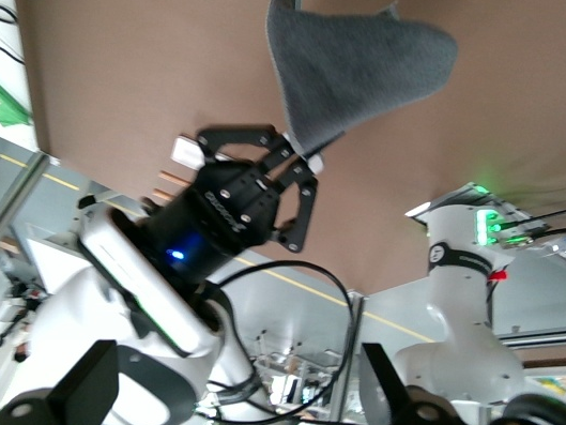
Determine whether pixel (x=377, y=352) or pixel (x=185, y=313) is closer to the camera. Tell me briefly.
Pixel (x=377, y=352) is closer to the camera.
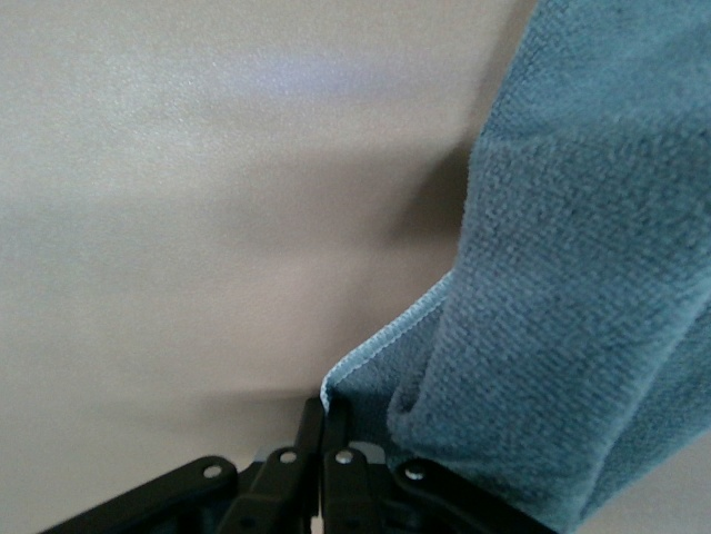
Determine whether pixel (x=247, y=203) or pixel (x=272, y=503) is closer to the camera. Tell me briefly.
Pixel (x=272, y=503) is closer to the camera.
